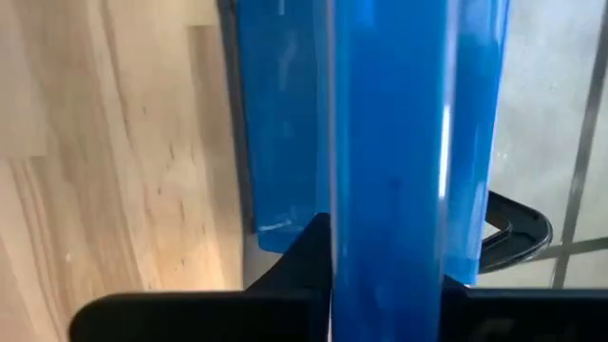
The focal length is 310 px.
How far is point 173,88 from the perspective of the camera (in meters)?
0.20

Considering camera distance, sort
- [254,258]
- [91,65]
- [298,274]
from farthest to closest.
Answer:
1. [254,258]
2. [91,65]
3. [298,274]

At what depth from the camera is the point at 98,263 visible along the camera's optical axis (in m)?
0.22

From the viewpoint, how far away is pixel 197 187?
0.737 ft

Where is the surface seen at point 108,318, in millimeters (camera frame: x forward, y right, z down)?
(36, -23, 17)

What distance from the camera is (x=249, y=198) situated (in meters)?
0.23

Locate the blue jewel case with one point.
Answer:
(386, 133)

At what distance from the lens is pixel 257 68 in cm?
20.8

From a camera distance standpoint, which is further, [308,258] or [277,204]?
[277,204]

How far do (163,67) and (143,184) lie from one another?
82mm

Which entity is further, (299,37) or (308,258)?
(299,37)

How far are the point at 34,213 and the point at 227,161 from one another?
132 mm

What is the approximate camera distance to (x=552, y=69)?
0.880 ft

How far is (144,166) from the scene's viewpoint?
214 mm

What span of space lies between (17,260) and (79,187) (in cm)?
6.8

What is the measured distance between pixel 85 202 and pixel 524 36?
0.36 metres

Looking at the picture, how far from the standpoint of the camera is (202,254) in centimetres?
23.9

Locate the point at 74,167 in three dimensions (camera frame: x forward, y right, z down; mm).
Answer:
(204, -156, -3)
